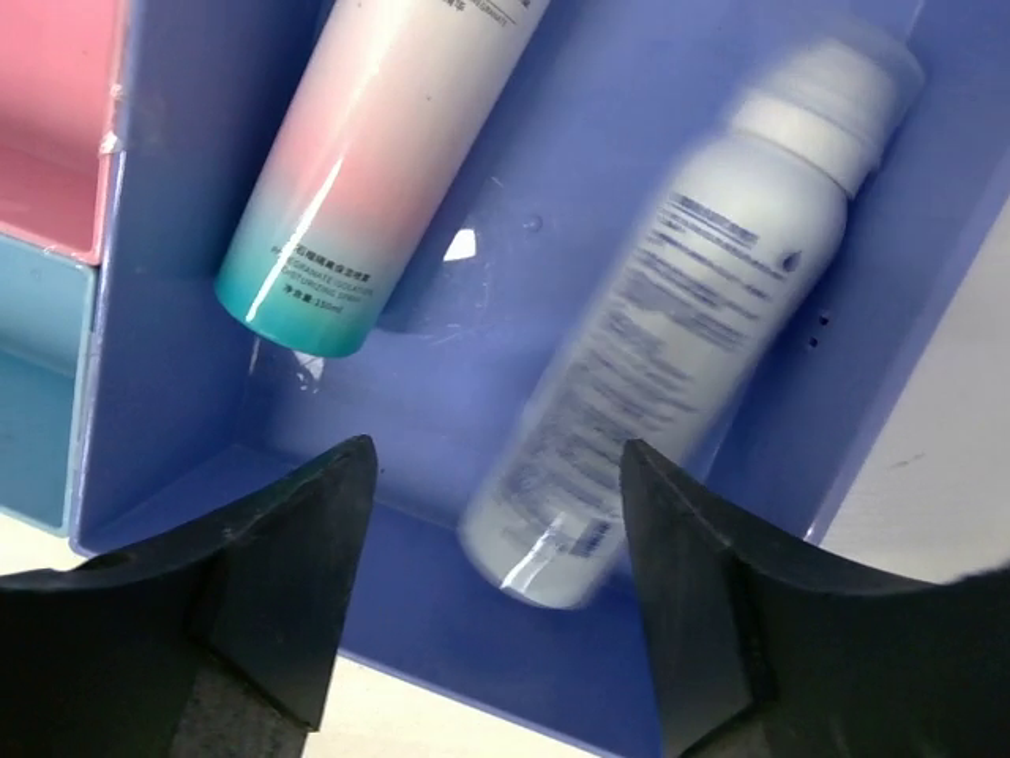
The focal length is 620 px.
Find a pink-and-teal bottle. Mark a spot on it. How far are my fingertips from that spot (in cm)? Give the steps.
Where the fingertips would meet: at (494, 454), depth ~ 14.9 cm
Pink-and-teal bottle: at (395, 142), depth ~ 14.4 cm
Forward = object depth - fingertip depth = 14.4 - 14.9 = -0.5 cm
Right of the fingertips ~ -2.3 cm
Down from the fingertips ~ -7.3 cm
Distance = sqrt(forward**2 + right**2 + down**2) = sqrt((-0.5)**2 + (-2.3)**2 + (-7.3)**2) = 7.7 cm
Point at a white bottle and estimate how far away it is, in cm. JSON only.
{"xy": [695, 316], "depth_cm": 14.6}
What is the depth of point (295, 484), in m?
0.111
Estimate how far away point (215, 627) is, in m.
0.075
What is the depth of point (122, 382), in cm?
15.2
